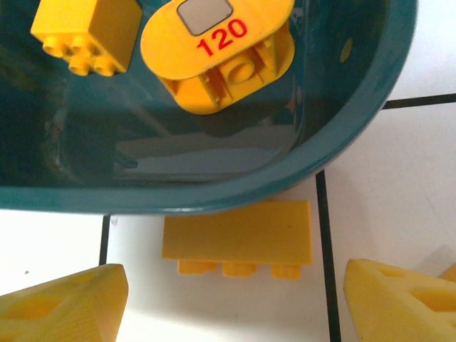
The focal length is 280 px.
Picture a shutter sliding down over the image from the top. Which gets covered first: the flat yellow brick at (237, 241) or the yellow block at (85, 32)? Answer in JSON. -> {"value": "the yellow block"}
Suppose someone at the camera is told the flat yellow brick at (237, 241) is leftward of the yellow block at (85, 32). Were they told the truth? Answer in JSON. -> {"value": "no"}
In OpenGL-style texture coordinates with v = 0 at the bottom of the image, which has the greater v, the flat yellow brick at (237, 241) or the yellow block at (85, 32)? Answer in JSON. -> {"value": "the yellow block"}
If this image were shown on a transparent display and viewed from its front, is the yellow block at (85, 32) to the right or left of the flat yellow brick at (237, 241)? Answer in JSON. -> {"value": "left"}
